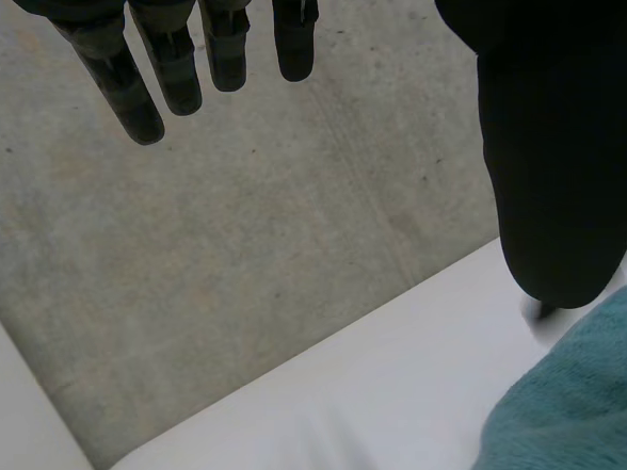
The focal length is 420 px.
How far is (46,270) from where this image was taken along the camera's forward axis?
1.951 ft

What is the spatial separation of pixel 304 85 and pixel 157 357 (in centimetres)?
47.7

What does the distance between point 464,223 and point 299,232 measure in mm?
289

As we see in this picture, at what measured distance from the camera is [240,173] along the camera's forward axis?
64.3cm

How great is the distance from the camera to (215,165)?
0.64 meters

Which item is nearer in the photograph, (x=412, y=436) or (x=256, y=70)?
(x=412, y=436)

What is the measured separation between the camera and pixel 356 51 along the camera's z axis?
672 millimetres

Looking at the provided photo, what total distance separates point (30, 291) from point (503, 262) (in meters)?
0.70

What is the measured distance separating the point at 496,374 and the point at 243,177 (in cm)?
43.4

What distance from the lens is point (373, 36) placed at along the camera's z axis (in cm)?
67.7

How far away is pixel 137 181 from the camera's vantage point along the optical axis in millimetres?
613

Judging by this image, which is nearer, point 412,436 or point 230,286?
point 412,436

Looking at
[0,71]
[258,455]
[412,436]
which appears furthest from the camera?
[0,71]

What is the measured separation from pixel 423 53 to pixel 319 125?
21.8cm

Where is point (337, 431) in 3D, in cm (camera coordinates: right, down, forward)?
(2.5, 20.4, 43.3)

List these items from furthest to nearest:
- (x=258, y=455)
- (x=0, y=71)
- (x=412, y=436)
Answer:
1. (x=0, y=71)
2. (x=258, y=455)
3. (x=412, y=436)

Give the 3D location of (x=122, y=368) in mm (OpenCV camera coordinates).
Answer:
(-287, 200, 620)

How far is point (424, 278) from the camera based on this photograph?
2.332ft

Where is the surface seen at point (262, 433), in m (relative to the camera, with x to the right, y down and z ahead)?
(-0.060, 0.236, 0.495)

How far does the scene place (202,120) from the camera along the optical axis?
0.63 metres

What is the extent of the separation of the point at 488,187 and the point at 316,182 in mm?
308

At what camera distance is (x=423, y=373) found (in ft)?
1.50
